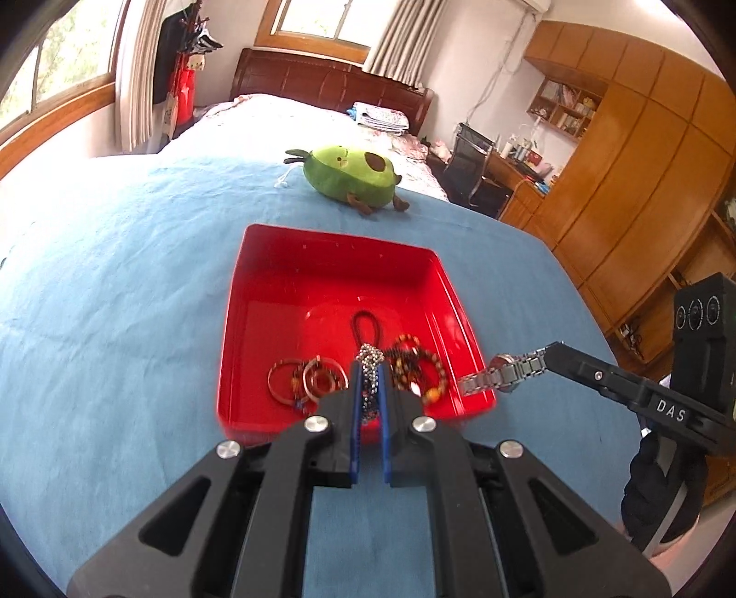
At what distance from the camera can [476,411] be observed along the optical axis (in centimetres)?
23.5

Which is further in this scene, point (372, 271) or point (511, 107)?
point (511, 107)

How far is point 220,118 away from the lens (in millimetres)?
1485

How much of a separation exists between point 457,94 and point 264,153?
210.9 cm

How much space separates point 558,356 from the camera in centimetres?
14.4

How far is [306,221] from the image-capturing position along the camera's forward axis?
0.44 meters

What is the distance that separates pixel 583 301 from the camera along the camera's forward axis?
651mm

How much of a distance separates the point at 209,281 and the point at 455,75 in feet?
9.63

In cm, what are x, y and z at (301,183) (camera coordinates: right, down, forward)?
(-13.6, -23.8, 51.8)

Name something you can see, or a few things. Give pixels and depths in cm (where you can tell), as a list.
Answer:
- silver metal watch (506,370)
- green avocado plush toy (354,177): 46.8 cm
- dark headboard (331,80): 190.1 cm
- red tray (321,257): 35.8 cm
- beaded bracelet (421,368)
- silver ball chain (368,363)

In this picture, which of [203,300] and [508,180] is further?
[508,180]

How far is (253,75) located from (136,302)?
2.58 metres

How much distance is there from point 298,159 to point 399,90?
7.691 ft

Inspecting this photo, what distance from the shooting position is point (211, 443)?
0.20 meters

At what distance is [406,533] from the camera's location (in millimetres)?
198

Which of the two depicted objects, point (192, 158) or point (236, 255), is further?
point (192, 158)

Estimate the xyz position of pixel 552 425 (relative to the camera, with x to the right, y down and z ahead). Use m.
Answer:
(0.276, 0.184, 0.333)

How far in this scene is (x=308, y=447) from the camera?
0.231 ft
